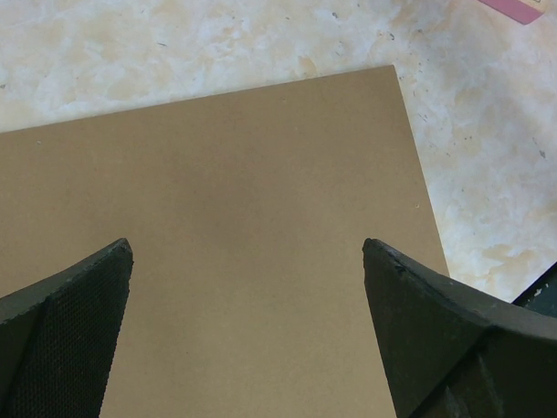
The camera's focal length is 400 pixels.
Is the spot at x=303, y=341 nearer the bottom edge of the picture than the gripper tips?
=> yes
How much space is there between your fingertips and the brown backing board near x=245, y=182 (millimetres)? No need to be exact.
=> roughly 180 mm
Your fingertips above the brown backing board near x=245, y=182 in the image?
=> no
